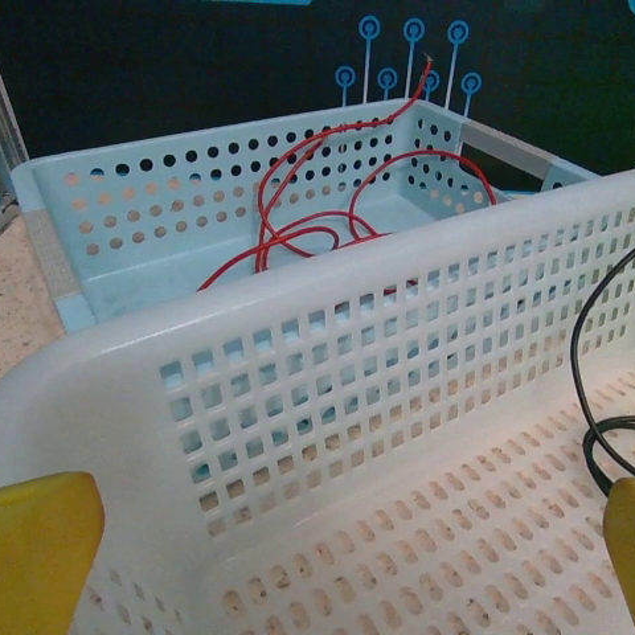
Prompt: how far forward must the claw go to be level with the light blue basket at (119, 212)
Response: Approximately 242 mm

Prompt: What side-to-side motion aligns the claw with the light blue basket at (119, 212)?
Response: 145 mm to the left

